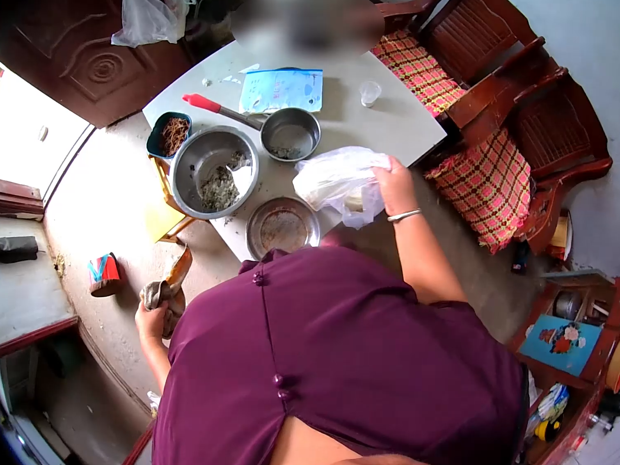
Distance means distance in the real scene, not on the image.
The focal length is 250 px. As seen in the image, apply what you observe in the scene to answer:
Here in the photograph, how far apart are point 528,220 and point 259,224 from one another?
1.361 meters

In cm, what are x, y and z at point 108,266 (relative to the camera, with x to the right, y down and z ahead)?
(-115.9, 18.2, 108.8)

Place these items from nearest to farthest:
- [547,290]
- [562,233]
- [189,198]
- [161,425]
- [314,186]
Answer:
[161,425] → [314,186] → [189,198] → [562,233] → [547,290]

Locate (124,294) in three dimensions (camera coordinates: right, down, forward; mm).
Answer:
(-1159, 364, 1220)

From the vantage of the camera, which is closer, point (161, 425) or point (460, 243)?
point (161, 425)

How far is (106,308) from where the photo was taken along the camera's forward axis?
1216 millimetres

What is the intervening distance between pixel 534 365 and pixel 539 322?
1.504 ft

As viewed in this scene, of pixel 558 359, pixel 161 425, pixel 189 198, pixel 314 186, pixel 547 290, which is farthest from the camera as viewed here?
pixel 547 290

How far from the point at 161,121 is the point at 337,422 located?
0.869m

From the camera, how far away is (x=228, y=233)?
705mm

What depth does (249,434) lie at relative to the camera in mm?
136

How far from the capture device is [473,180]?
1082 millimetres

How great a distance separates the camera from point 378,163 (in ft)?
1.382

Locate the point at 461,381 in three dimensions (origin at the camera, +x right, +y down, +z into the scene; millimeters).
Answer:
(112, 114, 141)

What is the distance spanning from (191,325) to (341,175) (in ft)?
1.293

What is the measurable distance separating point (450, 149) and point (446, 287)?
3.247ft

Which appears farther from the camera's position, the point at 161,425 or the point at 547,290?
the point at 547,290

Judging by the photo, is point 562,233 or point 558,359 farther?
point 562,233

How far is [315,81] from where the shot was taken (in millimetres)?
686

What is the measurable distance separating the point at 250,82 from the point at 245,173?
323mm

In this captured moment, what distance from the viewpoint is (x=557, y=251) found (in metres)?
1.156

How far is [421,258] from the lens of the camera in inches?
14.75

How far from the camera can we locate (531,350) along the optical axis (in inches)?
42.43
